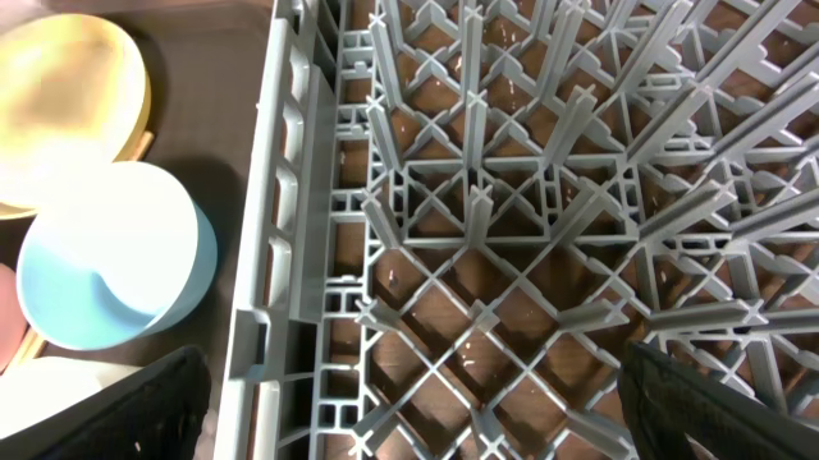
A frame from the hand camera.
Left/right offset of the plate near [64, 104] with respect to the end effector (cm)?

29.4 left

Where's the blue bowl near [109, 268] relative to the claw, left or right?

left

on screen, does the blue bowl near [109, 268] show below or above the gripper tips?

above

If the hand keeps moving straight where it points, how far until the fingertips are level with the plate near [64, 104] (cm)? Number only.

29.1

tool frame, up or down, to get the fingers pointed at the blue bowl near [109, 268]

down

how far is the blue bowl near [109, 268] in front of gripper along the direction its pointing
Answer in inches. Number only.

7.2

